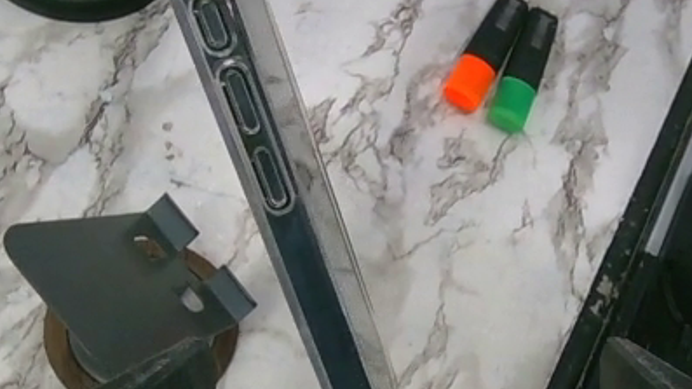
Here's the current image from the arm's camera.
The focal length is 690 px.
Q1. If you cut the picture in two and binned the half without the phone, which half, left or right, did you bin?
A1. Right

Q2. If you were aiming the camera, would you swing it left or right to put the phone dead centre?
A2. Left

